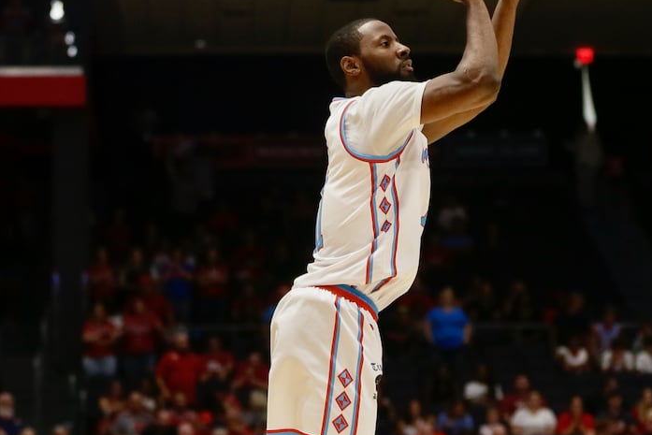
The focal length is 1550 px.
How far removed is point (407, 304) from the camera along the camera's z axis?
2251 cm

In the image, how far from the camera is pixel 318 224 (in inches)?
192

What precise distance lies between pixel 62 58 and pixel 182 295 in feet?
13.6

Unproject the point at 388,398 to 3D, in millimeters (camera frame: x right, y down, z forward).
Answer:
(826, 2380, 20354)

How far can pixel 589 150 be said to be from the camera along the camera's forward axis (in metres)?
27.1

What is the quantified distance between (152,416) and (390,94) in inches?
572

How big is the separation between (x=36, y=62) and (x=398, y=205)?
16.0 meters

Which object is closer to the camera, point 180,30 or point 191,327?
point 191,327

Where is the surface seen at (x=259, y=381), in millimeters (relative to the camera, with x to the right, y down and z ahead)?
(-840, 2072, 19584)

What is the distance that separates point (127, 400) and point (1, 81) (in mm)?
4444

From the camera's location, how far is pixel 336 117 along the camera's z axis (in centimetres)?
487

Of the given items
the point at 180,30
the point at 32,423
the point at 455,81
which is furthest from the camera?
the point at 180,30

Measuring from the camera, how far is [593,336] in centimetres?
2154

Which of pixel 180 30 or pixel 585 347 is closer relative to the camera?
pixel 585 347

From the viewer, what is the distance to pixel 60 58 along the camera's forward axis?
66.5 ft

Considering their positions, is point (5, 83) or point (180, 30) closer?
point (5, 83)

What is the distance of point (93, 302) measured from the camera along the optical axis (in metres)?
22.4

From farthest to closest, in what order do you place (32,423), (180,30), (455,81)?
(180,30) > (32,423) > (455,81)

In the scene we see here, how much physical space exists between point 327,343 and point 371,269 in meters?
0.27

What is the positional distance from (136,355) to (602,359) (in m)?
6.32

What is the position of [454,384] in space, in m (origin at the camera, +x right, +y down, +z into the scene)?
(1.65, 2.14, 19.85)

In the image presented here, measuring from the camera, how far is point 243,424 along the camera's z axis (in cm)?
1850

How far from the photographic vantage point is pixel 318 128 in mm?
29606
